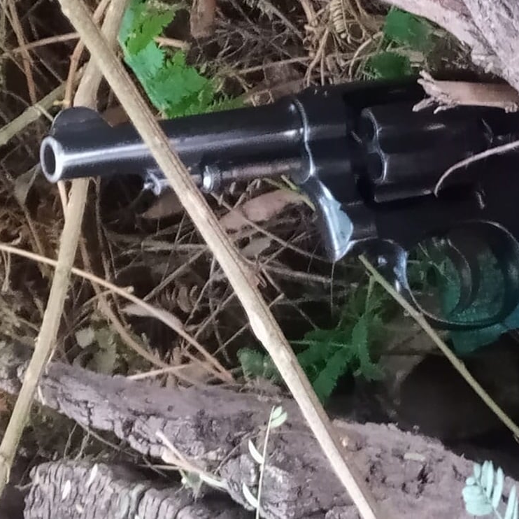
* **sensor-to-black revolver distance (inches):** 19
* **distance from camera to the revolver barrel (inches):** 17
